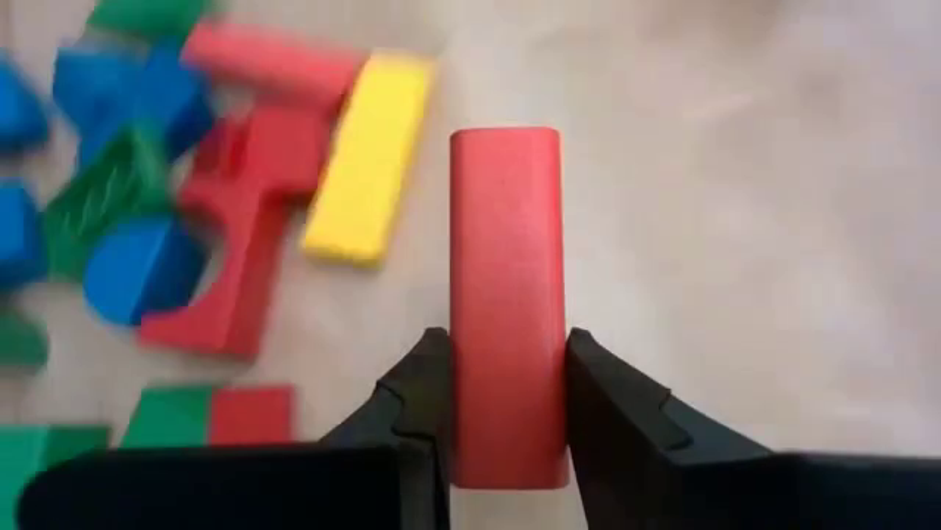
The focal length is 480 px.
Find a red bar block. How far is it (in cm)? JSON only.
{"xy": [507, 289], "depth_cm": 9.3}
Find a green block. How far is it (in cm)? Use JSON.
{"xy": [119, 192], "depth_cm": 16.8}
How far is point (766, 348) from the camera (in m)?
0.19
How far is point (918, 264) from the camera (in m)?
0.20
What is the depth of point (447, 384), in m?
0.08
